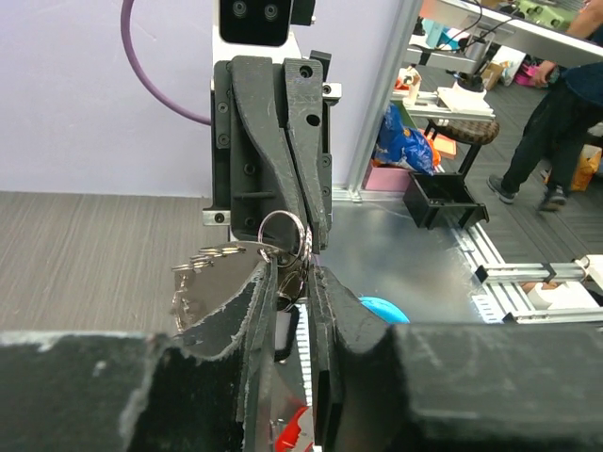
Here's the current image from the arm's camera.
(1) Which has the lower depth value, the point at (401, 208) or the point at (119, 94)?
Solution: point at (119, 94)
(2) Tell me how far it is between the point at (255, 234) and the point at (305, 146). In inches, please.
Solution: 2.0
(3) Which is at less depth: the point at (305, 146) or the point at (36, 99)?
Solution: point at (305, 146)
